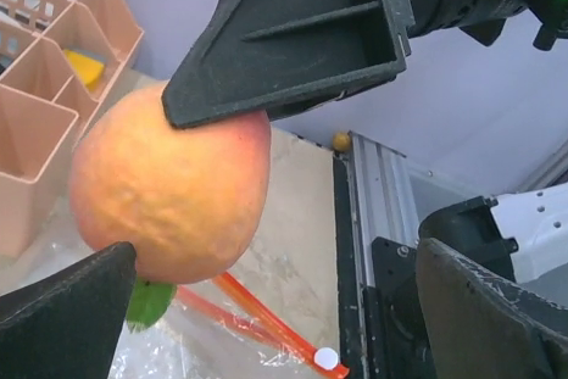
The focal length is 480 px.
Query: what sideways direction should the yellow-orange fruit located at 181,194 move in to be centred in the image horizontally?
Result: right
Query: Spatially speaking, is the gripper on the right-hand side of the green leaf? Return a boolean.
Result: true
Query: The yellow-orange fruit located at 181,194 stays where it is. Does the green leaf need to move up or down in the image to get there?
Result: up
